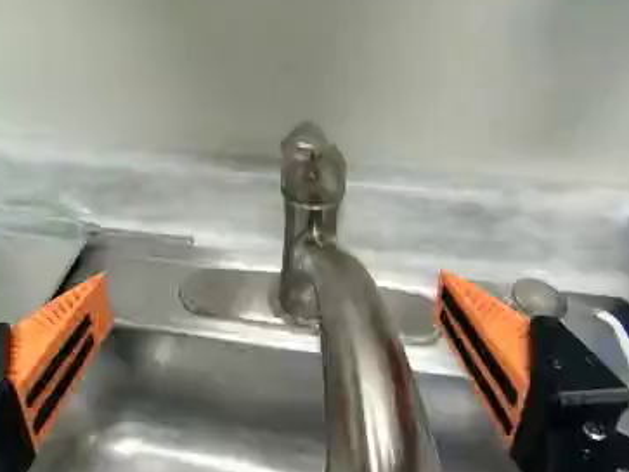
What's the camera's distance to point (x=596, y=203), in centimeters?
about 41 cm
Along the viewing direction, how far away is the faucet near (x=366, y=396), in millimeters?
about 168 mm
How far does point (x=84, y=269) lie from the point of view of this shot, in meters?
about 0.44 m
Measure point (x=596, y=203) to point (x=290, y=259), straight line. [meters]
about 0.29 m
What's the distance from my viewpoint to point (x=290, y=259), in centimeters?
about 35 cm
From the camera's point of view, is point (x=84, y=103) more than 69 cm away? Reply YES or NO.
NO
